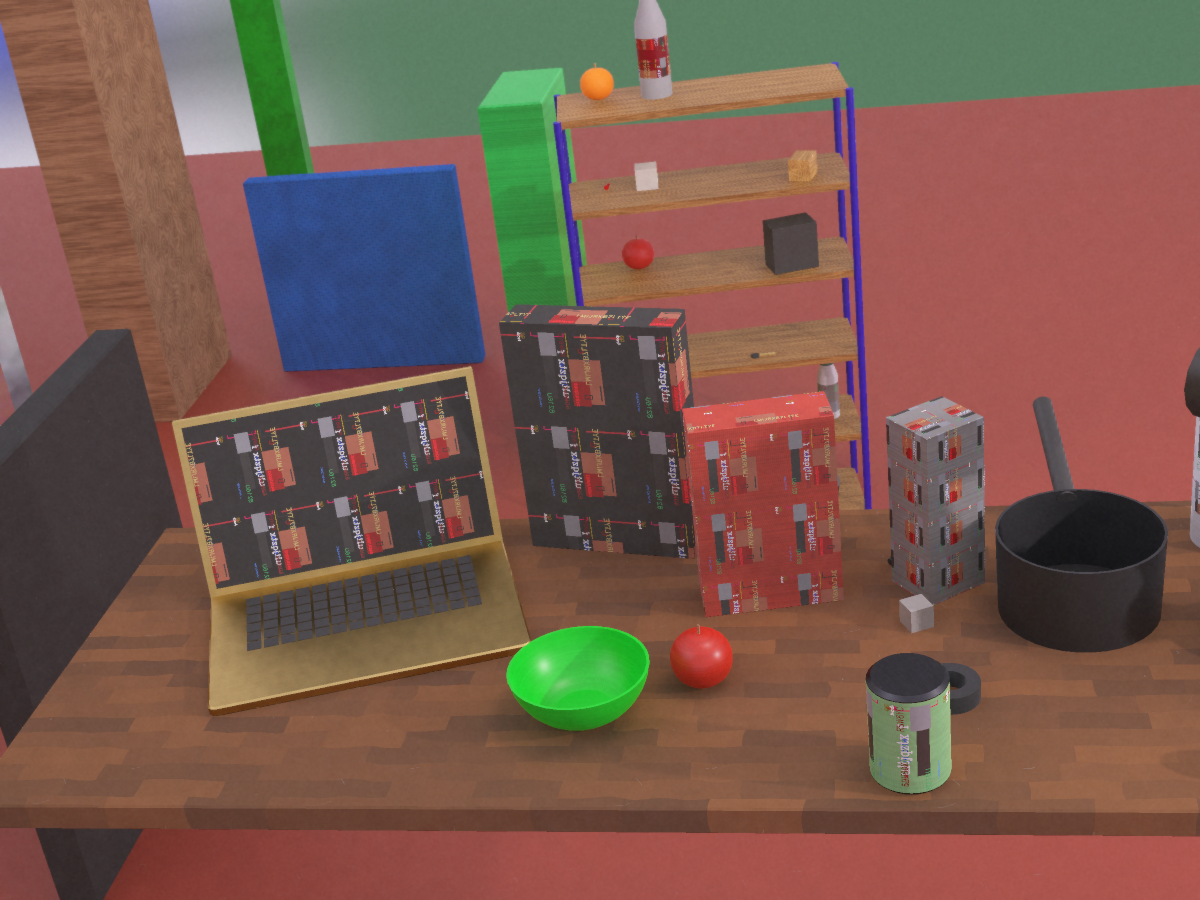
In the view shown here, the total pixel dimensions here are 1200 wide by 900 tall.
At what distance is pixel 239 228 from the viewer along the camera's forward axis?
5647 millimetres

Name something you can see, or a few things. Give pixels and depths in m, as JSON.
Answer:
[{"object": "can", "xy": [909, 723], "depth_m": 1.464}, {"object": "box", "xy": [936, 499], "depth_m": 1.715}]

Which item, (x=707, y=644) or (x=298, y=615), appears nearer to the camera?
(x=707, y=644)

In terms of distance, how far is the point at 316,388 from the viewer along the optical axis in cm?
438.5

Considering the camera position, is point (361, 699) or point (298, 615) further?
point (298, 615)

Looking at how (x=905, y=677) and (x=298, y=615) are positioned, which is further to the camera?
(x=298, y=615)

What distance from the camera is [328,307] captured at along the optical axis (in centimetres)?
439.2

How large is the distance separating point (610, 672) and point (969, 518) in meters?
0.41

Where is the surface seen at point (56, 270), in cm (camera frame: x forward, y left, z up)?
(547.4, 179.5, 59.3)

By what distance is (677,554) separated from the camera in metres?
1.92

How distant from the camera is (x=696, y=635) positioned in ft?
5.47

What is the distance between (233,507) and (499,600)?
13.11 inches

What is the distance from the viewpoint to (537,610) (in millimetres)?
1852

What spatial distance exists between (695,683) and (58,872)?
56.40 inches

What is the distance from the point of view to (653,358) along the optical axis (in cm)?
180.3

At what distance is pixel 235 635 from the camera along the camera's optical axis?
1.85 metres

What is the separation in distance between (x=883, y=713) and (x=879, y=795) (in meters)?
0.09

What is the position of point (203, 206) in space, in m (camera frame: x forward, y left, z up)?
(5.914, 1.415, 0.869)
